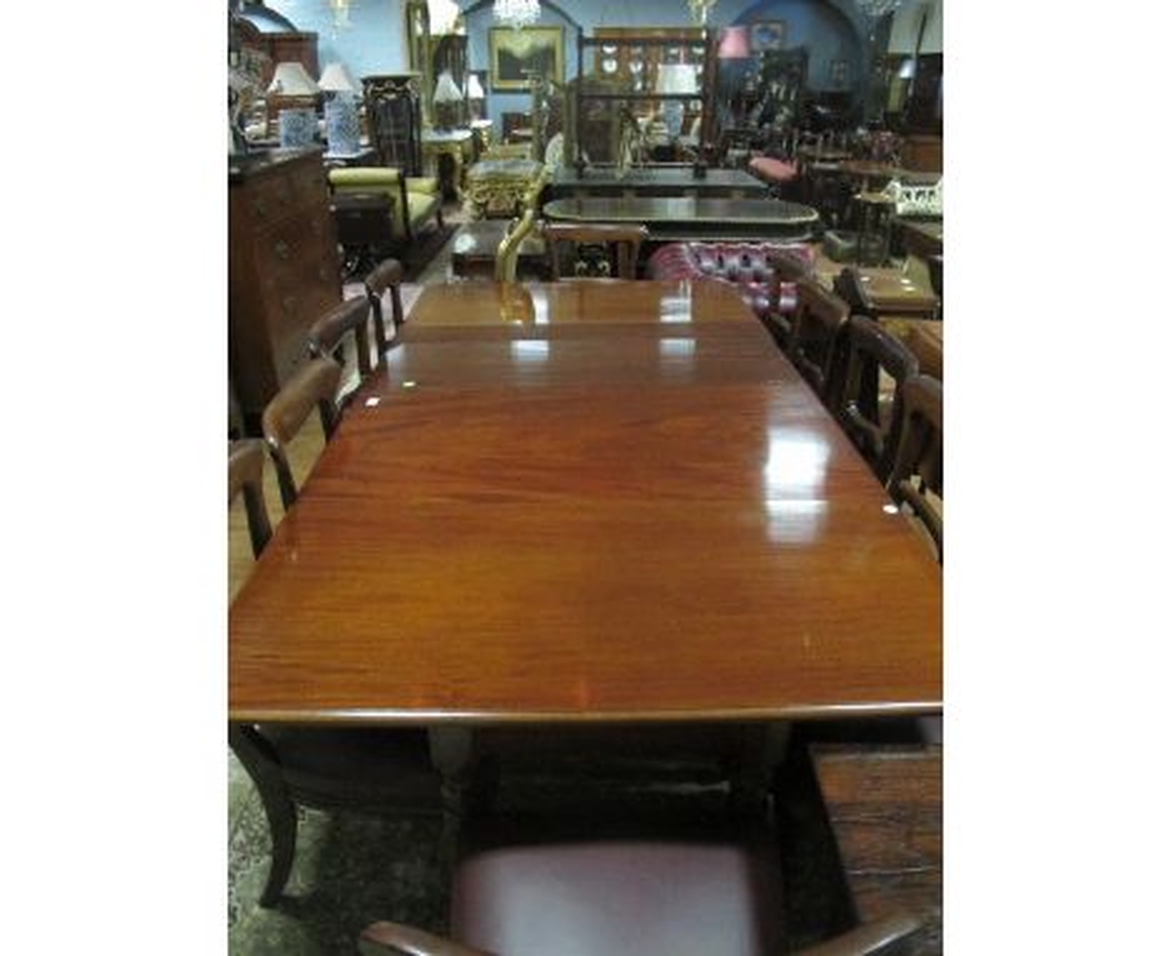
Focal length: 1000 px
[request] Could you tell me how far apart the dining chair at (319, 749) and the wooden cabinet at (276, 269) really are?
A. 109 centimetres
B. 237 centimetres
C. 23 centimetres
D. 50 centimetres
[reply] B.
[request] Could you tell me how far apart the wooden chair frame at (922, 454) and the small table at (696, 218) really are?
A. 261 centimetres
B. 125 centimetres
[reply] A.
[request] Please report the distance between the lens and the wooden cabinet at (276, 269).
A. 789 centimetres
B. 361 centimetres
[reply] B.
